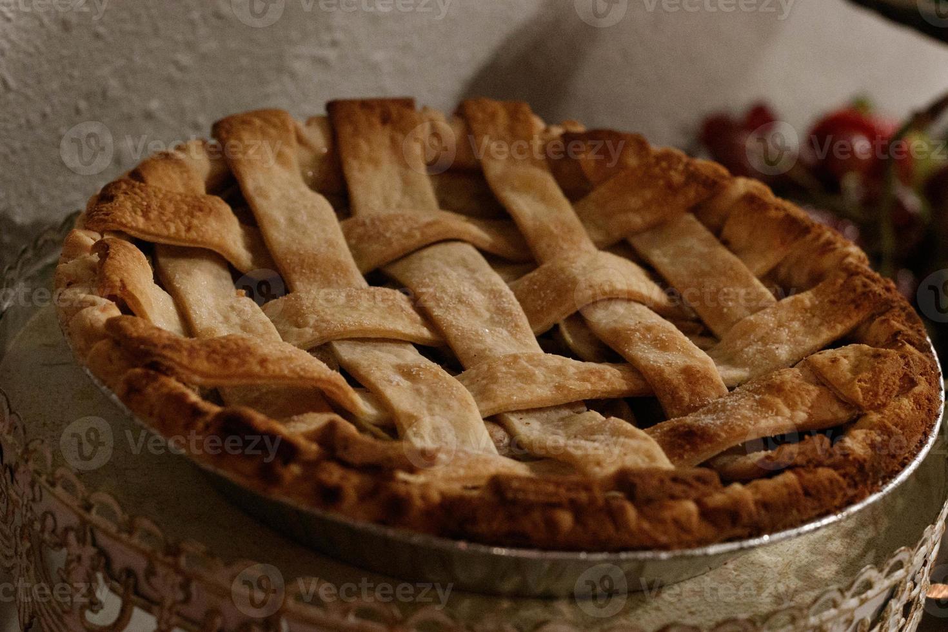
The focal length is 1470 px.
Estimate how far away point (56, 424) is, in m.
0.396
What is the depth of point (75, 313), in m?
0.365
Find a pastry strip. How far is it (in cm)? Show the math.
Pixel: (468, 293)
Endpoints: (332, 105), (602, 472)
Size in pixels = sqrt((602 - 332)^2 + (472 - 105)^2) = 456 px
Real size: about 13.0 cm
Depth = focal length * real size / size in pixels = 1470 * 13.0 / 456 = 41.9 cm
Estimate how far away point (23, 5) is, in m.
0.477
